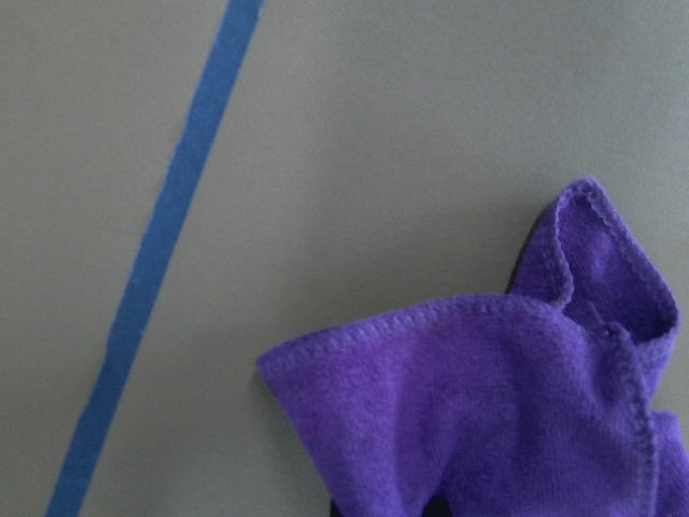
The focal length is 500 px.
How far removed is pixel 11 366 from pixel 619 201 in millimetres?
208

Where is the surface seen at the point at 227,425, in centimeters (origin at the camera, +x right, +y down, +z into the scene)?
(-4.0, 5.7, 16.7)

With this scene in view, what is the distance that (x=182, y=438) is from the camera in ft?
0.543

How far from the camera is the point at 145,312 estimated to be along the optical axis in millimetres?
160

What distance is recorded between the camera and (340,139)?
0.523 ft

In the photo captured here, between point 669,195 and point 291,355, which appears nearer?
point 291,355

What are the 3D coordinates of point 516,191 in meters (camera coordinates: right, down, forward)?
(0.057, -0.022, 0.167)

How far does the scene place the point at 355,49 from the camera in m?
0.156

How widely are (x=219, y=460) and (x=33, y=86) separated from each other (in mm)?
131

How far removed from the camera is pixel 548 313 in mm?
154

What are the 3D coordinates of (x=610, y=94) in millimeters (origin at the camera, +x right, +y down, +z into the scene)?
(89, -54, 166)

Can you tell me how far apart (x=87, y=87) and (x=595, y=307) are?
17.7cm

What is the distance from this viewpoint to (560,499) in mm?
155

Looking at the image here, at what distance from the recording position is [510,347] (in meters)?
0.154

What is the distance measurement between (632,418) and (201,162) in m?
0.156

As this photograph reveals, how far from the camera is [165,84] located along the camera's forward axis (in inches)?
5.99

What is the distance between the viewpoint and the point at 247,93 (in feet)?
0.508

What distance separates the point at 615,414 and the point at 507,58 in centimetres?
11.7

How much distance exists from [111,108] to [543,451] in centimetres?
17.0
